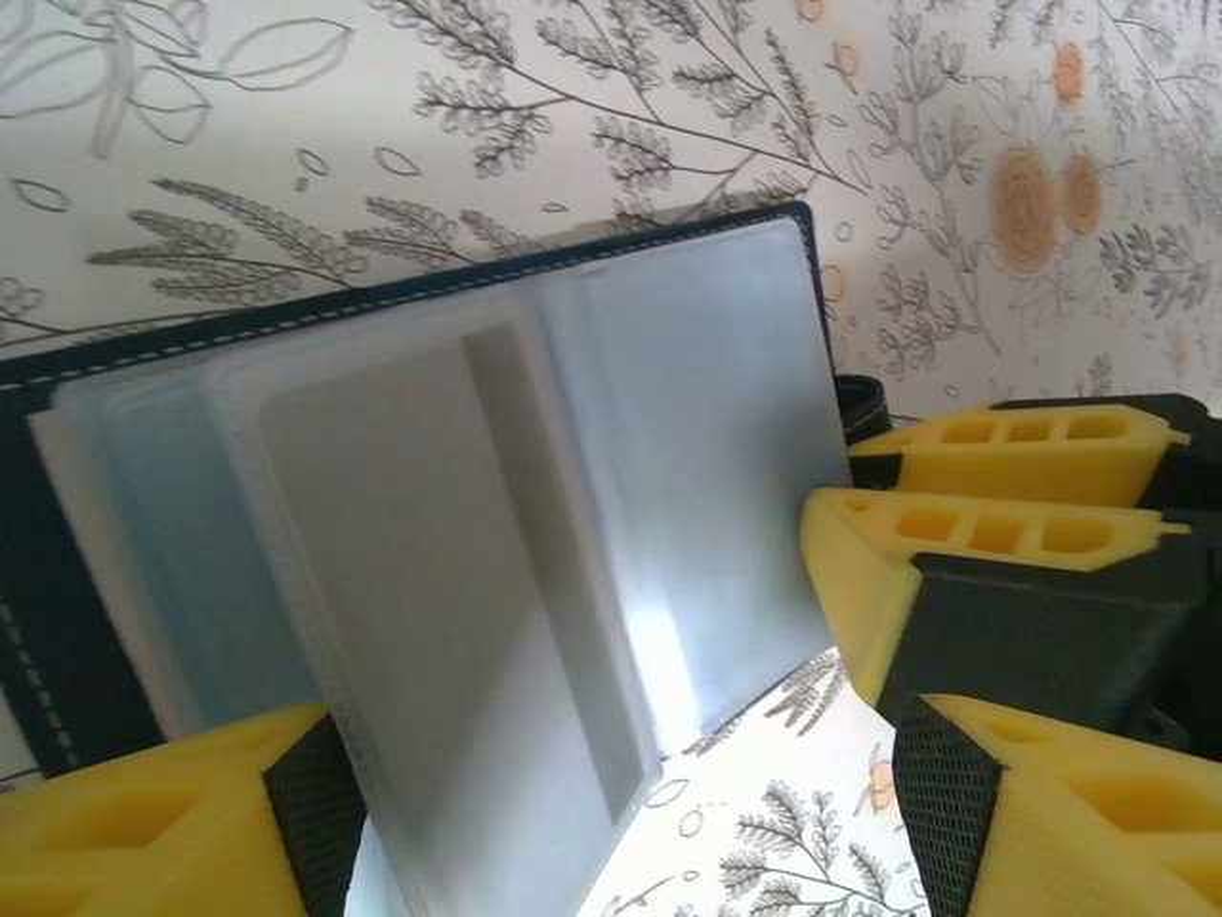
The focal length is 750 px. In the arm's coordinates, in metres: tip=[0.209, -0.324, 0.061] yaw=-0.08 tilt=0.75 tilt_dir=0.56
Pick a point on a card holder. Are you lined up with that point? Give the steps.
Card holder: pixel (506, 488)
Going straight down, the gripper lands at: (550, 691)
Gap right in the image: about -0.005 m
Gap up in the image: about 0.031 m
Image right, in the arm's axes = (cos(yaw), sin(yaw)) = (cos(-0.08), sin(-0.08)) = (0.997, -0.080)
Image up, in the arm's axes = (-sin(yaw), cos(yaw)) = (0.080, 0.997)
Move = gap right * image right + gap up * image up = -0.005 * (0.997, -0.080) + 0.031 * (0.080, 0.997) = (-0.003, 0.031) m
Goal = tip + move = (0.209, -0.324) + (-0.003, 0.031) = (0.206, -0.293) m
Length of the move = sqrt((-0.003)^2 + 0.031^2) = 0.031 m
Lined up (within 0.02 m)? 0.031 >= 0.02, so no
